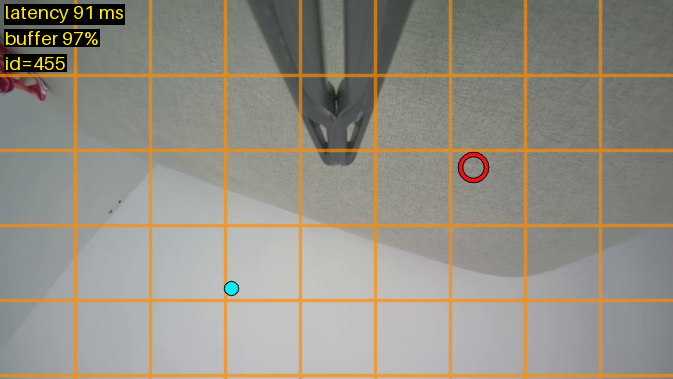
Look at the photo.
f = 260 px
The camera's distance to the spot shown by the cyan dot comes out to 66.1 centimetres.
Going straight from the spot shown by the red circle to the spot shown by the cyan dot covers 62.3 centimetres.
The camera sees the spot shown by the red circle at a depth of 26.8 centimetres.
